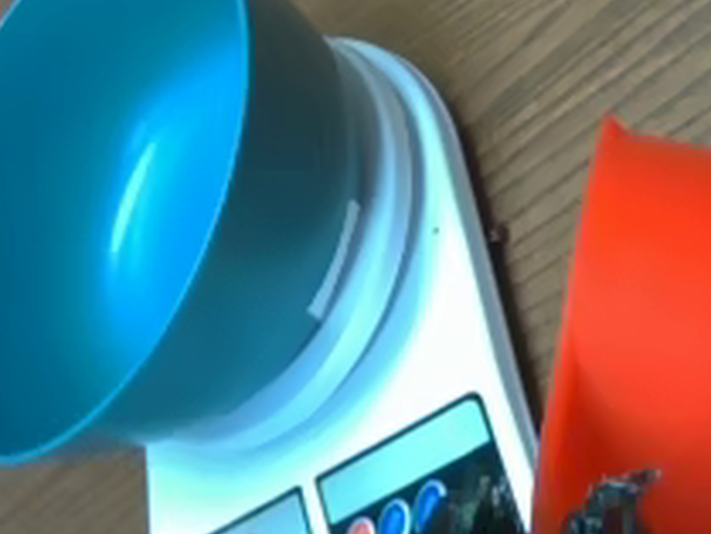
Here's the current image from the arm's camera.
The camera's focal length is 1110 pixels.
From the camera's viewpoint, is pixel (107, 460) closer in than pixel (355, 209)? no
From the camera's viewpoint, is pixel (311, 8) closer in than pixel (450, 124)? no
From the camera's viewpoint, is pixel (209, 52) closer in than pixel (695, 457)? no
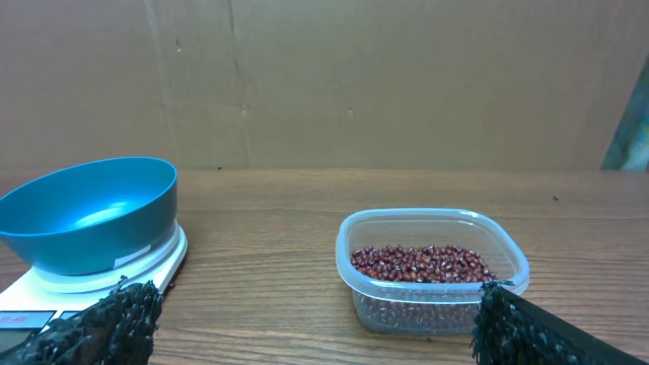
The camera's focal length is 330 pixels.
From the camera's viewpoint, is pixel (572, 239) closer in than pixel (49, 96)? yes
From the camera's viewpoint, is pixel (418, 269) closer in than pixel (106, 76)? yes
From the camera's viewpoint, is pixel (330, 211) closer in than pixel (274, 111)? yes
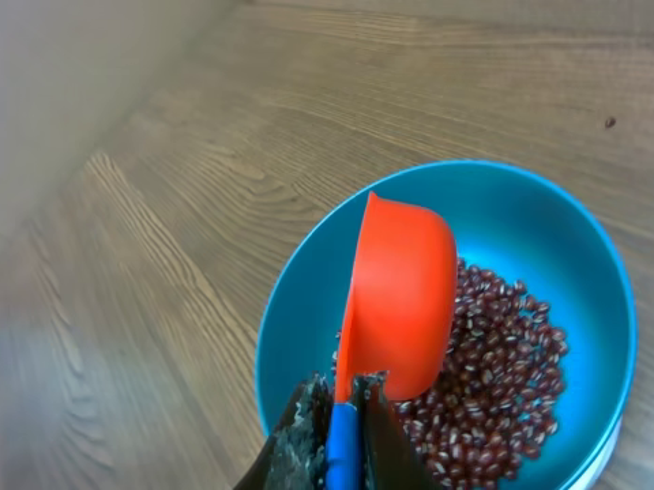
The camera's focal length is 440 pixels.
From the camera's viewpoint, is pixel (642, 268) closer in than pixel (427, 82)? yes
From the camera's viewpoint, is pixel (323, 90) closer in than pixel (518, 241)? no
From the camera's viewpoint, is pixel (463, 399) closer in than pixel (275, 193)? yes
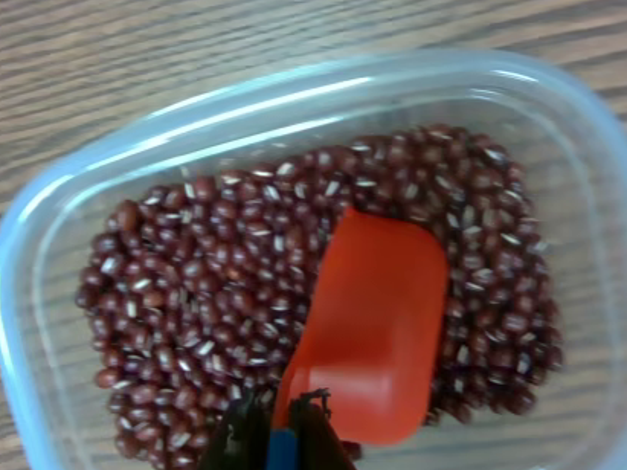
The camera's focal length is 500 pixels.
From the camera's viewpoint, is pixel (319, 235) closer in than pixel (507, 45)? yes
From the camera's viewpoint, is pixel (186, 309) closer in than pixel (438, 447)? yes
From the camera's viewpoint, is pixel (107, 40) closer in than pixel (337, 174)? no
